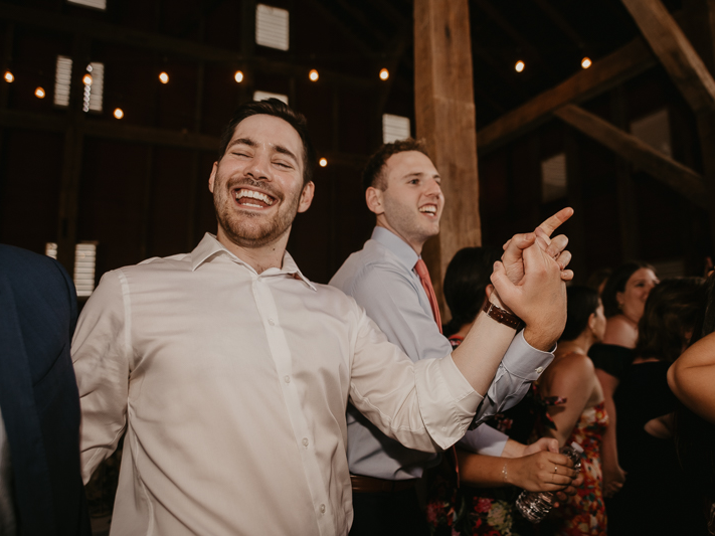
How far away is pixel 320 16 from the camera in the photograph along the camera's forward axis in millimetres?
9513

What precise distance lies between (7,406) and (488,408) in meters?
0.97

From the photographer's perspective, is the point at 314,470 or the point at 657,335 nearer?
the point at 314,470

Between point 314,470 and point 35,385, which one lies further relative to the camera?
point 314,470

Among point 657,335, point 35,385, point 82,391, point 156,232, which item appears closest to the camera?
point 35,385

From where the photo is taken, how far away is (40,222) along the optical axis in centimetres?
745

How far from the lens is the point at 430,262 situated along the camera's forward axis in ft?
7.20

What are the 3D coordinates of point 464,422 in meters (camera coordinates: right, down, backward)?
(0.24, 0.35, -0.99)

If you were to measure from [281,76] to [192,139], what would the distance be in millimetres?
2143

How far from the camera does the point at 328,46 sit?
31.5 ft

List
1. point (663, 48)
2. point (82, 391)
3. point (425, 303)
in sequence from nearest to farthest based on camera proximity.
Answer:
point (82, 391) < point (425, 303) < point (663, 48)

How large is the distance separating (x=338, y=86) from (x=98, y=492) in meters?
8.46

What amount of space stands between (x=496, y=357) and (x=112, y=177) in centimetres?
844

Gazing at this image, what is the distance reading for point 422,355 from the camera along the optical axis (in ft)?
4.40

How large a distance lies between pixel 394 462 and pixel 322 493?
372mm

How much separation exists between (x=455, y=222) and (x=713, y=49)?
13.5ft

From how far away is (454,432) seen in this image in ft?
3.28

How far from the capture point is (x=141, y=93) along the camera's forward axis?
26.4 feet

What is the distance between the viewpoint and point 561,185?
8734 millimetres

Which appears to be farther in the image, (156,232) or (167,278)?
(156,232)

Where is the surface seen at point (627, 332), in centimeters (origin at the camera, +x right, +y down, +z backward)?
(171, 41, -275)

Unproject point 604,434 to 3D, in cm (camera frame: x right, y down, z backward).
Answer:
(125, 84, -219)

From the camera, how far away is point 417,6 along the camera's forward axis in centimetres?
242
